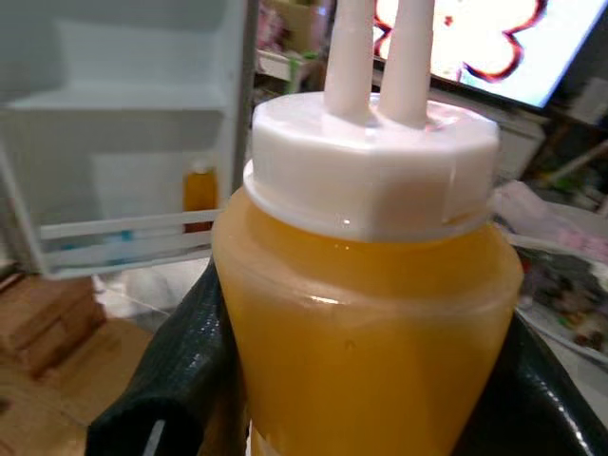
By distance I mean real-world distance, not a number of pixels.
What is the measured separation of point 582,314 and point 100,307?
4.705 ft

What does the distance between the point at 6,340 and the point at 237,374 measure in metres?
0.942

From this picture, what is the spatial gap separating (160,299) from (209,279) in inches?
42.73

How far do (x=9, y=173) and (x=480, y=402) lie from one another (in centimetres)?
69.1

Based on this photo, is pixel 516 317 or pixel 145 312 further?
pixel 145 312

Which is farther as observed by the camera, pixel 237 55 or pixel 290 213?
pixel 237 55

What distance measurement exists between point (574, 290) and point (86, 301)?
1.462 metres

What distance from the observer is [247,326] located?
6.1 cm

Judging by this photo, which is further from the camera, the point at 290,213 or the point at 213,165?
the point at 213,165

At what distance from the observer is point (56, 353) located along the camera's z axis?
0.883 meters

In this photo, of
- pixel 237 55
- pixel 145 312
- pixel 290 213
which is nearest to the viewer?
pixel 290 213

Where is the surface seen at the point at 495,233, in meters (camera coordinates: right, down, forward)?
(0.037, 0.002, 0.072)

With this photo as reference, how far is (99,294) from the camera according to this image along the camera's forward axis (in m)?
1.045

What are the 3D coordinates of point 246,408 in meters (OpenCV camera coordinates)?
(-0.010, 0.034, 0.069)

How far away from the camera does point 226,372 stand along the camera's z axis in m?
0.060

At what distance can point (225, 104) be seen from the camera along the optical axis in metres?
0.619

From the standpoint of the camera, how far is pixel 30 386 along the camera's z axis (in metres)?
0.867

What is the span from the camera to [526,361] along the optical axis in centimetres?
6.1

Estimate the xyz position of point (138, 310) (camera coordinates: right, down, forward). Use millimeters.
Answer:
(-448, 235, 1028)

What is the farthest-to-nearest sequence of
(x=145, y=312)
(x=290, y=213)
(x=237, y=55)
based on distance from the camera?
(x=145, y=312), (x=237, y=55), (x=290, y=213)

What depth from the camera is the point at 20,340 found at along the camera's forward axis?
0.793 m

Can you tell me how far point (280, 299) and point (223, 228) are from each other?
19mm

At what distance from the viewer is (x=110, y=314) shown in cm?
100.6
